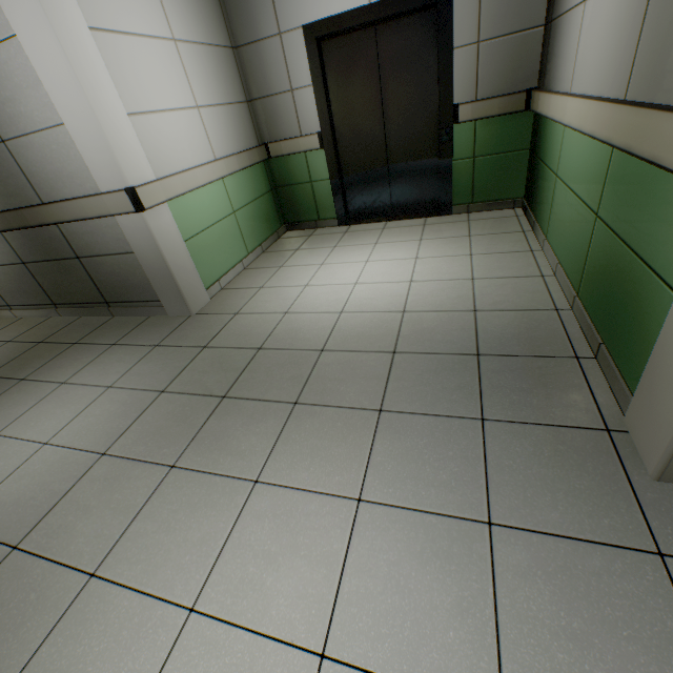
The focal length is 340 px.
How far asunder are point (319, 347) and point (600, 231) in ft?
5.78

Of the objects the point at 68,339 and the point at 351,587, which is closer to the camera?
the point at 351,587

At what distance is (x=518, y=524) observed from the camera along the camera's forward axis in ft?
4.03

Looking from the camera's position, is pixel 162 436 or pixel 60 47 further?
pixel 60 47

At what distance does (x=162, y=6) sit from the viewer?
9.36 ft

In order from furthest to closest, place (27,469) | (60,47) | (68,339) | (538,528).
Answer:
1. (68,339)
2. (60,47)
3. (27,469)
4. (538,528)

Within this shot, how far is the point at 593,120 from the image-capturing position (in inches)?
70.1

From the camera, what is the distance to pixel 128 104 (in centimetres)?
257

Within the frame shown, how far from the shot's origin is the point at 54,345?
3225mm

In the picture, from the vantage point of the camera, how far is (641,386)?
1.34 m

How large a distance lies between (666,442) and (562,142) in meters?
2.29

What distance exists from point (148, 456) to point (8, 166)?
284 cm

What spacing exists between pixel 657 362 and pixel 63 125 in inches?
147

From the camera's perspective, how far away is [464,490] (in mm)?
1364

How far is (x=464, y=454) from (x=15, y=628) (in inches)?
73.5

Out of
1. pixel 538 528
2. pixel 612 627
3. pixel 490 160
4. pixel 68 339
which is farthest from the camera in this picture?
pixel 490 160

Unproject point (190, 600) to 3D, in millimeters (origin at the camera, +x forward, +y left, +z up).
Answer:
(1221, 528, -959)

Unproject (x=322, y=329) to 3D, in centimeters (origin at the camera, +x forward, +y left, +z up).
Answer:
(256, 11, 5)

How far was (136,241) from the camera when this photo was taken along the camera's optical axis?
9.34ft

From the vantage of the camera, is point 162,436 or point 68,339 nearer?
point 162,436

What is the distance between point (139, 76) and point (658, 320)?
3.69 m

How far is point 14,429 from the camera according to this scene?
2254 mm

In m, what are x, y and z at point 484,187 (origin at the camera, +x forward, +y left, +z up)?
(3.94, -1.73, 1.74)
